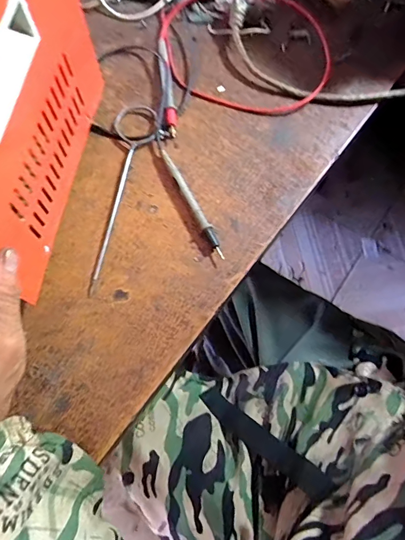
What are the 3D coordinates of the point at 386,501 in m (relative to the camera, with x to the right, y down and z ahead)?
(0.132, 0.166, 0.297)

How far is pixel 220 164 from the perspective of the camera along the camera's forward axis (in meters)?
0.40

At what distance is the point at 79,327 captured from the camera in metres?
0.35

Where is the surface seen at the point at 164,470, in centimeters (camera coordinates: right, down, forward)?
(-5.2, 27.6, 56.7)

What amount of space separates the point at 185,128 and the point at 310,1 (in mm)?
228

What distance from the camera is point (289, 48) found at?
44.8 centimetres

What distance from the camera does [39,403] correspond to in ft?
1.08

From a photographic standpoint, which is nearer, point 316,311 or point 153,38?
point 153,38

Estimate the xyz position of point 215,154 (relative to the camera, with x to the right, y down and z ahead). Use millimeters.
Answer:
(12, -113, 405)

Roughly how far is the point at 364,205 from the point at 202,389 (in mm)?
912

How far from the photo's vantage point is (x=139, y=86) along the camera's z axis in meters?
0.43

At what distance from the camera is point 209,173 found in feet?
1.31

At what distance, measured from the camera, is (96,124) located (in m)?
0.41

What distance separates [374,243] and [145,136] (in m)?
1.01

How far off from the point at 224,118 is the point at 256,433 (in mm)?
406

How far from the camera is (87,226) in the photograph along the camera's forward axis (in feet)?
1.25

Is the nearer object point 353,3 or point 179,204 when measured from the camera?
point 179,204

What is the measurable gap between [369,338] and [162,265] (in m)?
0.40

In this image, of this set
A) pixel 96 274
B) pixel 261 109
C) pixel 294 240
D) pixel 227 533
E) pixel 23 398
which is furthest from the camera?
pixel 294 240

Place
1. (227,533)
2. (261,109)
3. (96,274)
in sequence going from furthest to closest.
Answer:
(227,533) → (261,109) → (96,274)

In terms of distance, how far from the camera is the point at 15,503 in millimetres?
238

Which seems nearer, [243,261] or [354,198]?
[243,261]

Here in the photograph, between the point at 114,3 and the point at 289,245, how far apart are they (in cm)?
87.8
